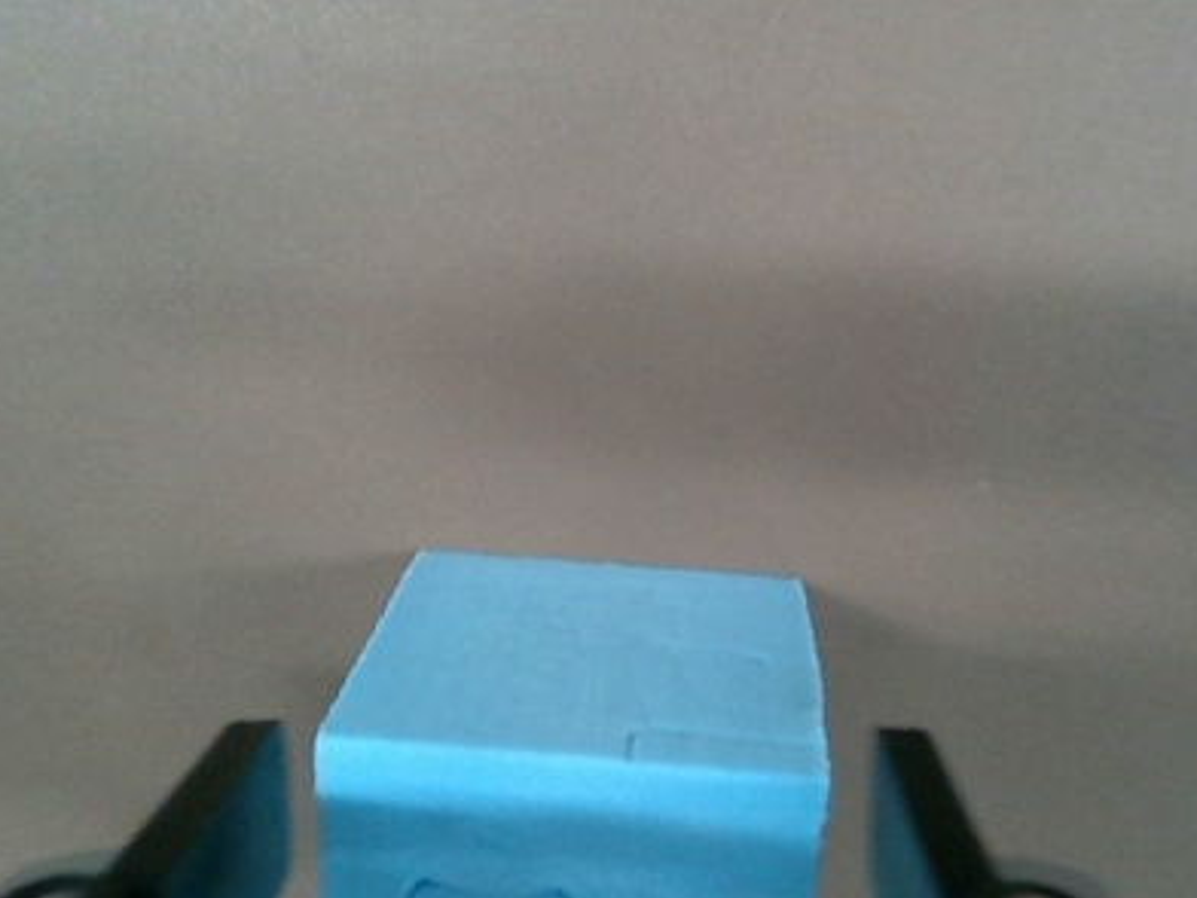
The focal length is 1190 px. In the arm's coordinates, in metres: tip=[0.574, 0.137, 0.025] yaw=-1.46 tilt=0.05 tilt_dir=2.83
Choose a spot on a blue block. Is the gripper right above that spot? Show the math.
Blue block: at (572, 823)
Where the gripper would land: (589, 771)
Gap right in the image ≈ 0.000 m
Gap up in the image ≈ 0.010 m (measured parallel to the ground, though from here the point appears below the landing spot)
Image right, in the arm's axes = (cos(yaw), sin(yaw)) = (cos(-1.46), sin(-1.46)) = (0.111, -0.994)
Image up, in the arm's axes = (-sin(yaw), cos(yaw)) = (0.994, 0.111)
Move = gap right × image right + gap up × image up = 0.000 × (0.111, -0.994) + 0.010 × (0.994, 0.111) = (0.010, 0.001) m
Goal = tip + move = (0.574, 0.137) + (0.010, 0.001) = (0.584, 0.138) m
Length of the move = √(0.010² + 0.001²) = 0.010 m
Lined up (within 0.02 m)? 0.010 < 0.02, so yes
